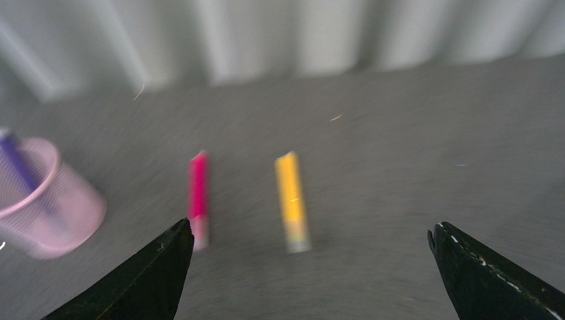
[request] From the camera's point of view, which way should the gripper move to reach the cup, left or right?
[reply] Left
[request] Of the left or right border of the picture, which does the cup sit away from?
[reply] Right
